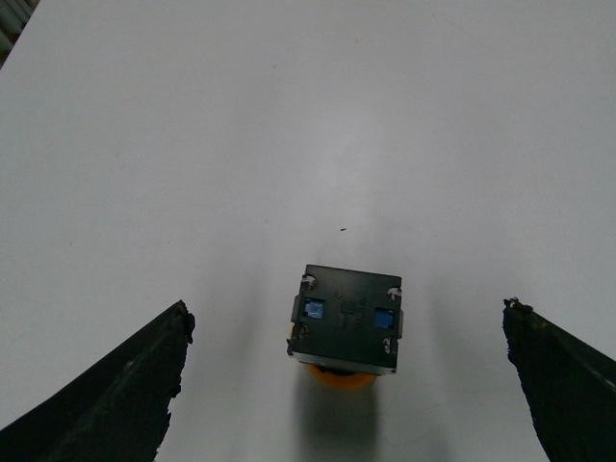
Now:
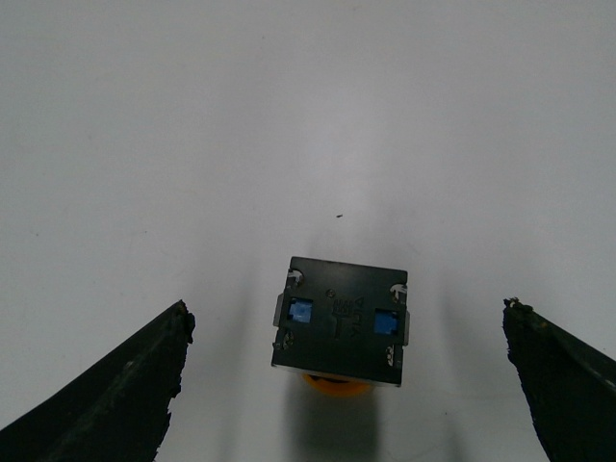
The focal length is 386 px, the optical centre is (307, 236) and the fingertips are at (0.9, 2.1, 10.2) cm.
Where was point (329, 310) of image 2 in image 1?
[337, 308]
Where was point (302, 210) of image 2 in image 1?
[310, 224]
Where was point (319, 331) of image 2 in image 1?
[329, 325]
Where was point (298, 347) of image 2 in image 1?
[312, 339]
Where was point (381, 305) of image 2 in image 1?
[380, 305]
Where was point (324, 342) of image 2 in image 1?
[334, 334]
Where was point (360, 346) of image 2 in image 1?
[362, 337]
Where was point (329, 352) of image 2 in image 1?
[338, 343]
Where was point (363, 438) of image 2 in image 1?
[364, 427]
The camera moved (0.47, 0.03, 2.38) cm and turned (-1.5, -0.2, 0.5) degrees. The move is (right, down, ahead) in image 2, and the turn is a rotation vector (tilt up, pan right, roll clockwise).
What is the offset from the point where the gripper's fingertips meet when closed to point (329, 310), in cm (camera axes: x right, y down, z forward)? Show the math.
Match in image 1: (337, 308)
Lens distortion: small
With the camera's turn undone = (337, 308) rotated by (1.5, 0.2, -0.5) degrees = (339, 297)
Shift in y = 297 - 310 = -13 px
Pixels from centre = 297 - 236 = 61 px
Depth = (focal length * move down - pixels from centre * move ahead) / shift = (386 * 0.03 - 61 * 2.38) / (-13) = (11.58 - 145.18) / (-13) = -133.6 / (-13) = 10.3 cm
Right of the camera = (x - centre x) * depth / focal length = (329 - 307) * 10.3 / 386 = 0.6 cm
Down from the camera = (y - centre y) * depth / focal length = (310 - 236) * 10.3 / 386 = 2.0 cm
From the fingertips = (right, down, depth) - fingertips = (0.6, 2.0, 10.3) - (0.9, 2.1, 10.2) = (-0.3, -0.1, 0.1) cm
Between the fingers? yes
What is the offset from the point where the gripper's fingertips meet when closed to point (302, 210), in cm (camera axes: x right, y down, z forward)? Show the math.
Match in image 1: (310, 224)
Lens distortion: small
With the camera's turn undone = (310, 224) rotated by (1.5, 0.2, -0.5) degrees = (311, 214)
Shift in x = 311 - 302 = 9 px, too small to triangulate
Depth: about 21.2 cm
Right of the camera = (x - centre x) * depth / focal length = (302 - 307) * 21.2 / 386 = -0.3 cm
Down from the camera = (y - centre y) * depth / focal length = (210 - 236) * 21.2 / 386 = -1.4 cm
From the fingertips = (right, down, depth) - fingertips = (-0.3, -1.4, 21.2) - (0.9, 2.1, 10.2) = (-1.2, -3.5, 11.0) cm
Between the fingers? no
